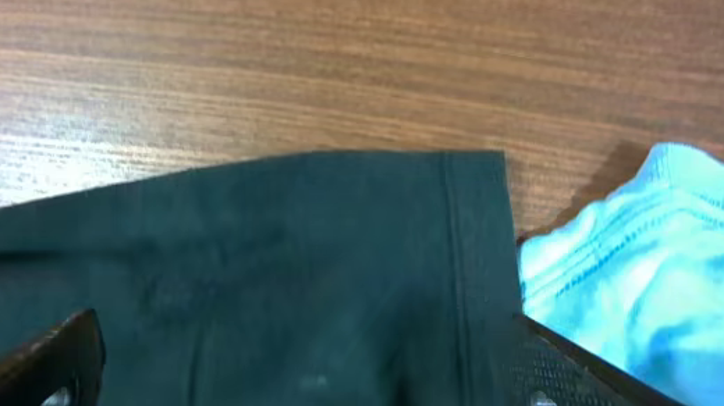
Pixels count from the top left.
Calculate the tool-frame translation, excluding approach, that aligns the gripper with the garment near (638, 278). 11.9 centimeters to the right / 3.2 centimeters down
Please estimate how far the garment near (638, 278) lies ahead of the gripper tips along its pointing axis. Around 5.9 centimeters
